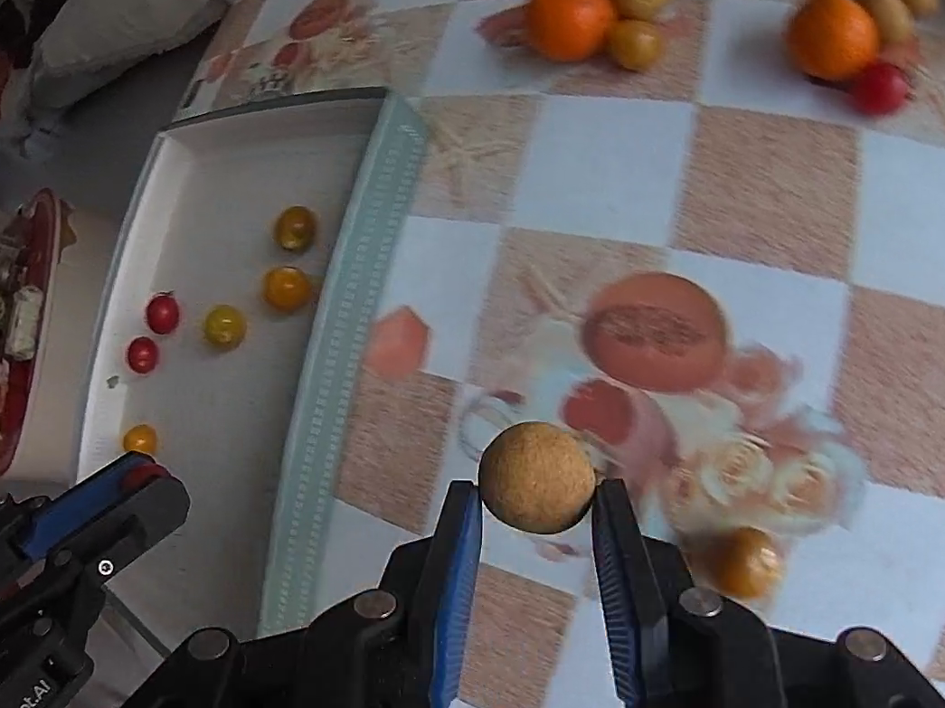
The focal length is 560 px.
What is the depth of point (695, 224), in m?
0.189
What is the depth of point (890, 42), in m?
0.158
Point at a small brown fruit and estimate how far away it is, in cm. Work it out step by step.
Location: (534, 475)
Endpoints: (481, 459), (591, 495)
Span in pixels = sqrt((591 - 481)^2 + (495 - 459)^2) = 116 px
Physical span ≈ 2.5 cm
Distance = focal length * physical span / span in pixels = 560 * 2.5 / 116 = 12.1 cm
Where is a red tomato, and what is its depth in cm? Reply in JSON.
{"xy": [881, 87], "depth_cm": 15.5}
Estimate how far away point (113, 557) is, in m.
0.122
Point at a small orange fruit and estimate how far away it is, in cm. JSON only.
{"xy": [570, 17], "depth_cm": 19.1}
